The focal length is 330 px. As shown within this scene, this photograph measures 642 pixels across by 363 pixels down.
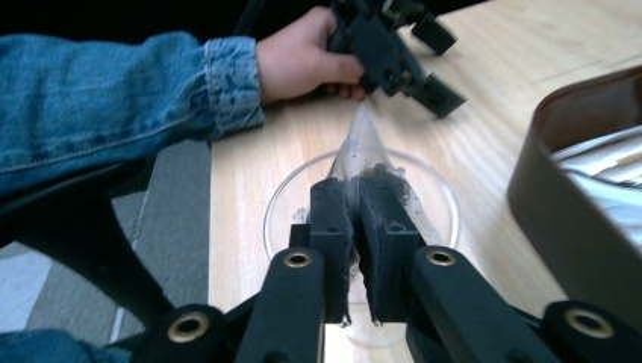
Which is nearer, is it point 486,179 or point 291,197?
point 486,179

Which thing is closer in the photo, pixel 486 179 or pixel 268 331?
pixel 268 331

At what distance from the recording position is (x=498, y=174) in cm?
22.7

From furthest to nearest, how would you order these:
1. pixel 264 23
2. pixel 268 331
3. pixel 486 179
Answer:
1. pixel 264 23
2. pixel 486 179
3. pixel 268 331

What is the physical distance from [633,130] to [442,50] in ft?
0.599

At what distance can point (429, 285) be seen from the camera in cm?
6.1

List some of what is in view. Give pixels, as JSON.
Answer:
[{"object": "glass cup", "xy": [439, 197]}, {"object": "clear tea-bag sachet", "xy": [364, 148]}]

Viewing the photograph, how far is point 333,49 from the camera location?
27.7 centimetres

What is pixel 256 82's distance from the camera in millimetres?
274

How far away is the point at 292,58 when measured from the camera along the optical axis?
0.271 m

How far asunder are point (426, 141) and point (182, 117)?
0.647ft

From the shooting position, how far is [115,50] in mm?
270

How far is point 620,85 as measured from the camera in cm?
18.1

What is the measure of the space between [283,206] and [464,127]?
0.156m

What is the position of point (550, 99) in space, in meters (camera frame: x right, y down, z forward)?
(0.125, -0.045, 0.178)

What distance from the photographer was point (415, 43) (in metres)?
0.354

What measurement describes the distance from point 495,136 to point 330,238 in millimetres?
224

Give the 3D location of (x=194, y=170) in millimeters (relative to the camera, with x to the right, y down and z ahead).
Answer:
(-503, -44, 1315)
